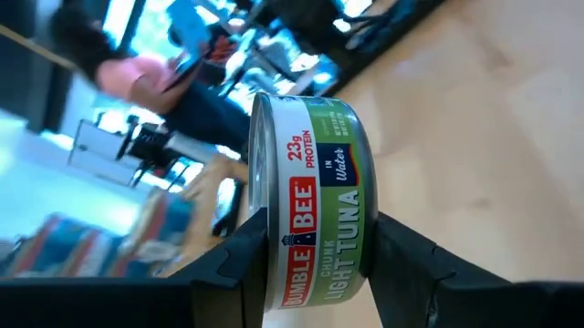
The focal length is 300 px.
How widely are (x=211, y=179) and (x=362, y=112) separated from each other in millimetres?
247

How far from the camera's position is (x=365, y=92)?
0.470 metres

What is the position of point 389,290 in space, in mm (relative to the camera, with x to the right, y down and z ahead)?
(24, 31, 75)

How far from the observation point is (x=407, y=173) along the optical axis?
0.330 m

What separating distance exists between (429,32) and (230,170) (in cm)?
32.9

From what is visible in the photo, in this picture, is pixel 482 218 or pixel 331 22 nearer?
pixel 482 218

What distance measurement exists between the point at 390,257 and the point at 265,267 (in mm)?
33

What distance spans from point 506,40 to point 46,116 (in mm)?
4163

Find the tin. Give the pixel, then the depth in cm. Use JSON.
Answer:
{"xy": [314, 210], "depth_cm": 8.3}

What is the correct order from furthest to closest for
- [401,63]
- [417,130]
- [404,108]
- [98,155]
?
[98,155]
[401,63]
[404,108]
[417,130]

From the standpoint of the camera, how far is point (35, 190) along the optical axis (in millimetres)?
3255

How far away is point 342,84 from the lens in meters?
0.534

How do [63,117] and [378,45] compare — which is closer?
[378,45]

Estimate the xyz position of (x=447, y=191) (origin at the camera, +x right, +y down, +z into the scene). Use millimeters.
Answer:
(146, 24, 280)

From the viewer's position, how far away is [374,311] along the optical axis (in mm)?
288

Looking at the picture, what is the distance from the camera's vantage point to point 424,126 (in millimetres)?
339

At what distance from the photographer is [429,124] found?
335mm

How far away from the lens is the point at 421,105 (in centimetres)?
35.9
